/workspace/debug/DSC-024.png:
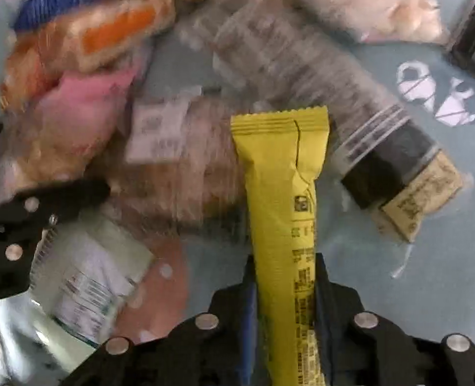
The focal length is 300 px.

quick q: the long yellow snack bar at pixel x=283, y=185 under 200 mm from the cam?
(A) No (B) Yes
B
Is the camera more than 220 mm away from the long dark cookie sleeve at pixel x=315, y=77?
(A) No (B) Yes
A
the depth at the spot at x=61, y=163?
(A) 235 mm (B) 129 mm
B
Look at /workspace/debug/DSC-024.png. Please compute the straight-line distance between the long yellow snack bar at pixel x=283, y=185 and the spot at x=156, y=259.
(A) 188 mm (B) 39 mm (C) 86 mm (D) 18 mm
C
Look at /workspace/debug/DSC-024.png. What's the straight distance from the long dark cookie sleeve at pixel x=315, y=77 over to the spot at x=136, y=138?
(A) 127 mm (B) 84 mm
B
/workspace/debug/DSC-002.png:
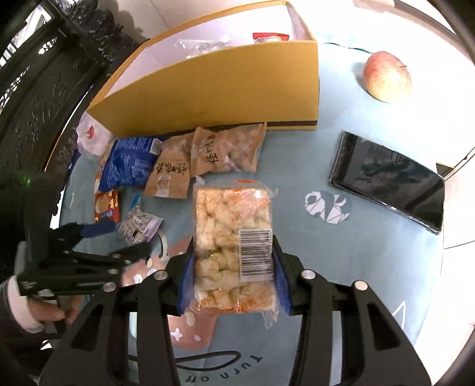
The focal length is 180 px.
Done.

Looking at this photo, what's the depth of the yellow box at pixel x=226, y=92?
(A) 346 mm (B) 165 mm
B
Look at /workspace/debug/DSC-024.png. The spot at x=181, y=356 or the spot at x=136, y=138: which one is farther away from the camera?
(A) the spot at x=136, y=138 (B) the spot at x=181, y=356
A
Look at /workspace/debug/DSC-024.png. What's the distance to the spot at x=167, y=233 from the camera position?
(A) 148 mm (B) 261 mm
A
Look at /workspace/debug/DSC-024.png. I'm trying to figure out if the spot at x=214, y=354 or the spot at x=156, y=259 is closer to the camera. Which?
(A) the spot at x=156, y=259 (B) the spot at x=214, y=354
B
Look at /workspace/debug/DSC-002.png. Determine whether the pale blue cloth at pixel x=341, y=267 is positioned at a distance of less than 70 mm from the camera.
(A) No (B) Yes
A
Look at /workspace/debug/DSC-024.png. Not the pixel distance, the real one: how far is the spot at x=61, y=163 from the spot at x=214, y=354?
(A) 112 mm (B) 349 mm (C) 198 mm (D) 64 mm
A
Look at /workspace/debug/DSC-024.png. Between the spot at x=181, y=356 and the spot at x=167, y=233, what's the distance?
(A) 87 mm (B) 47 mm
A
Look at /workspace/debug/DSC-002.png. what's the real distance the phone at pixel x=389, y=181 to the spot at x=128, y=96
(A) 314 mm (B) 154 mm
A
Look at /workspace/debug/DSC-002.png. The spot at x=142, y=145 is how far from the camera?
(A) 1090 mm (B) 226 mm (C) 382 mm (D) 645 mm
B
